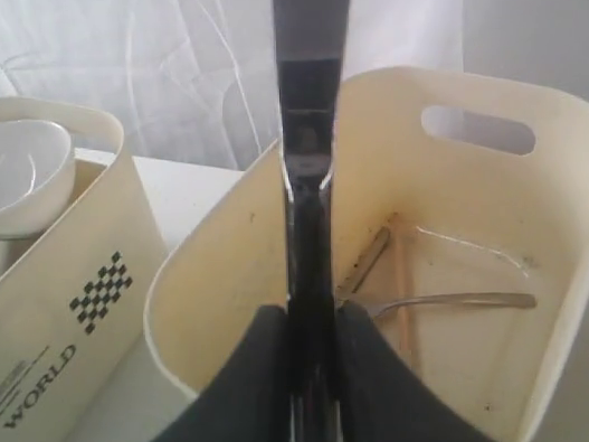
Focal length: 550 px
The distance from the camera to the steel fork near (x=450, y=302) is 0.392 m.
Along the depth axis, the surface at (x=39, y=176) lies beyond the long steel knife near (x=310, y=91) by 0.279 m.
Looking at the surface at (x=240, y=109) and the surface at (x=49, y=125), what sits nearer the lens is the surface at (x=49, y=125).
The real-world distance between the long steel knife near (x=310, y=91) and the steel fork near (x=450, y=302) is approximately 0.314 m.
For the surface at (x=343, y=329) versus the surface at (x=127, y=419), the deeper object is the surface at (x=127, y=419).
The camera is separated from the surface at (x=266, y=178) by 0.335 m.
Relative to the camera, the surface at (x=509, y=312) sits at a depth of 0.384 m.
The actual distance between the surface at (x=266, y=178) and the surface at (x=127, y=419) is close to 0.190 m.
